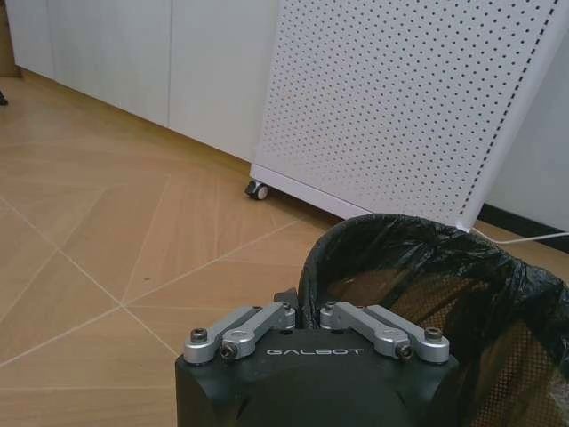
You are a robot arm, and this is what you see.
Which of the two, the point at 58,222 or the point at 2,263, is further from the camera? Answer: the point at 58,222
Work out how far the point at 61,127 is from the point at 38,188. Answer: 512 mm
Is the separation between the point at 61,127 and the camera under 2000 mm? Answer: yes
